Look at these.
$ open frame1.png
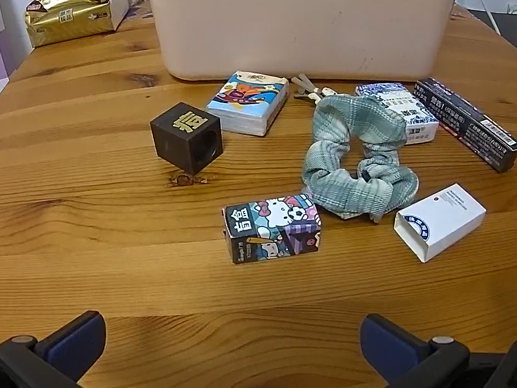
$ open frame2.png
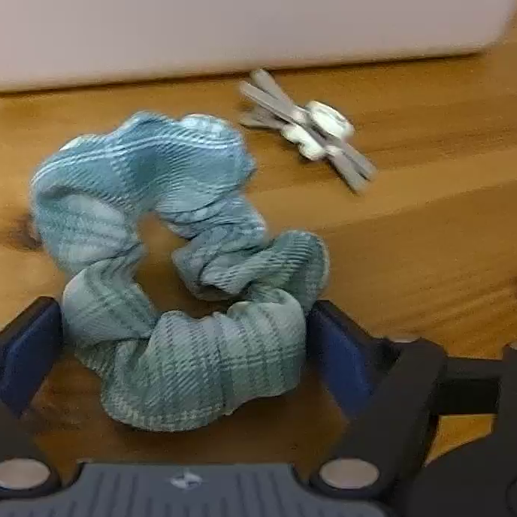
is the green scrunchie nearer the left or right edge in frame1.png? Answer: right
